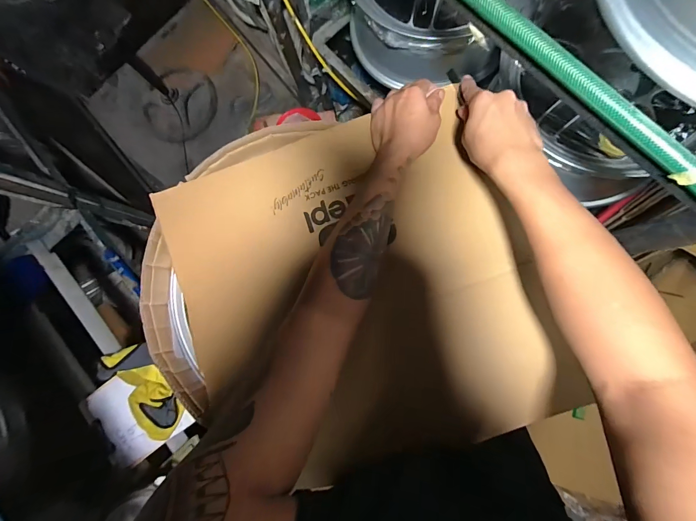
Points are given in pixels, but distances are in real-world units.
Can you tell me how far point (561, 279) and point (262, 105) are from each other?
183.0cm

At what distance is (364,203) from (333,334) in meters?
0.17

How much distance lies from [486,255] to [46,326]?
1337mm

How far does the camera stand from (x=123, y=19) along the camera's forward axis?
5.704ft

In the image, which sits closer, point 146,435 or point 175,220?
point 175,220

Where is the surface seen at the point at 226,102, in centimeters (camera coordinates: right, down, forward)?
(-67.8, -88.0, 186.8)

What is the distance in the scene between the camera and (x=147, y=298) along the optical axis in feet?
1.75

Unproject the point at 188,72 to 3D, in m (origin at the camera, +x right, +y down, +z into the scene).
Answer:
(-0.927, -1.094, 1.949)

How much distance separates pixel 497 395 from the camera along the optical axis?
434 millimetres

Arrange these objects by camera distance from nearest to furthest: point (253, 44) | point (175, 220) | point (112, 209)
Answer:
point (175, 220) < point (112, 209) < point (253, 44)

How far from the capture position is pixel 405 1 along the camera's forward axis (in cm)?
81.0

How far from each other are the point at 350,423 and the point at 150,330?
1.116ft

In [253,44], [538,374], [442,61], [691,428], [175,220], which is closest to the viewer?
[691,428]

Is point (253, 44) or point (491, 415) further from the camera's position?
point (253, 44)

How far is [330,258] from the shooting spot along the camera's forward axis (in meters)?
0.40

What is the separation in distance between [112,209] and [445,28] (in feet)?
4.02

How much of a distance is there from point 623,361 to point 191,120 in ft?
7.09

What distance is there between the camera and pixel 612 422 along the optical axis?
27.4 cm

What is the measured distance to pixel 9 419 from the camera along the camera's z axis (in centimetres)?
103.1

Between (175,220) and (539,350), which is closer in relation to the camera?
(539,350)

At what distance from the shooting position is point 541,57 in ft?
1.29

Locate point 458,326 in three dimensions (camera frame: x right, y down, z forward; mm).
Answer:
(153, 91, 462)

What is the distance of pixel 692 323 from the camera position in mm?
1498
